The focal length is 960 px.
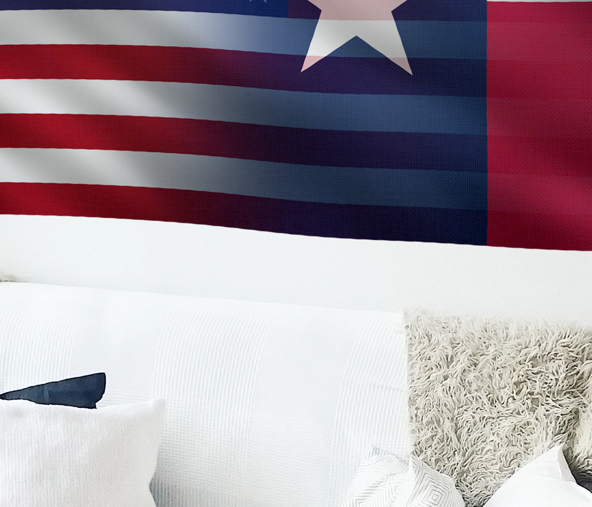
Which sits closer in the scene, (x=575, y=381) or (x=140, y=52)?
(x=575, y=381)

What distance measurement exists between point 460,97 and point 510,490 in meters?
0.85

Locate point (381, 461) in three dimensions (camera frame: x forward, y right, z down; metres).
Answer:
(1.82, 0.16, 0.39)

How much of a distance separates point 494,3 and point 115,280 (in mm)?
1127

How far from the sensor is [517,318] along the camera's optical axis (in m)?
2.05

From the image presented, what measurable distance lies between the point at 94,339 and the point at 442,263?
0.79m

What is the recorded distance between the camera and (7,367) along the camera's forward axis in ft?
7.21

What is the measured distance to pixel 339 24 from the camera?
2.12m

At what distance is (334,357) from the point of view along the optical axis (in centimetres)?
200

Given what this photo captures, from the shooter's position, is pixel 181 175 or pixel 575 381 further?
pixel 181 175

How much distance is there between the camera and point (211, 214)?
2294 millimetres

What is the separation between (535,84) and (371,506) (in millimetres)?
943

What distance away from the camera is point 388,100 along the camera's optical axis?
6.94 ft

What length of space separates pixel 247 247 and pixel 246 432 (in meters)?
0.47

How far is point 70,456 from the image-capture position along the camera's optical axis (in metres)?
1.84

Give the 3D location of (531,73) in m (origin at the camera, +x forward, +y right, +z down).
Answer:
(2.02, 0.51, -0.39)

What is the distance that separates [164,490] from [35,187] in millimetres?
829

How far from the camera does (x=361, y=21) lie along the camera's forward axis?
6.90 feet

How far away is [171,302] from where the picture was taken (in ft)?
7.14

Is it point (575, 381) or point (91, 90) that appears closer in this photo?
point (575, 381)

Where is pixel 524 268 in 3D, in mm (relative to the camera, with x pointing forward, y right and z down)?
(2109, 506, 34)
